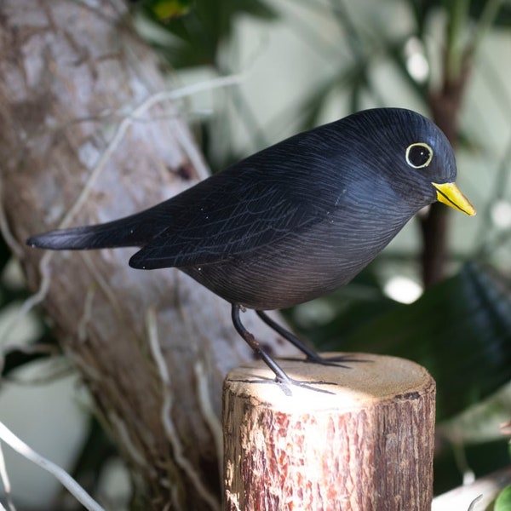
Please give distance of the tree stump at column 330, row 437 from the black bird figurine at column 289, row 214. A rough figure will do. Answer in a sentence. The direct distance between the tree stump at column 330, row 437 and the black bird figurine at column 289, row 214 works out to 8 cm.
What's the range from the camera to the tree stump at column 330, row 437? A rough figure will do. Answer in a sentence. The tree stump at column 330, row 437 appears at a camera distance of 39 cm.
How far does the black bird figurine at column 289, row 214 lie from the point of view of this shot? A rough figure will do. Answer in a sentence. From the viewpoint of this photo, the black bird figurine at column 289, row 214 is 39 cm away.
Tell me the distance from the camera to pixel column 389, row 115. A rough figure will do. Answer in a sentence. Pixel column 389, row 115 appears at a camera distance of 40 cm.
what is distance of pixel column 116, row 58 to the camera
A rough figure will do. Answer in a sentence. Looking through the camera, pixel column 116, row 58 is about 53 cm away.
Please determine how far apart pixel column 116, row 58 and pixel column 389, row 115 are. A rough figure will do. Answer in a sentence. A straight line from pixel column 116, row 58 to pixel column 389, row 115 would be 19 cm long.
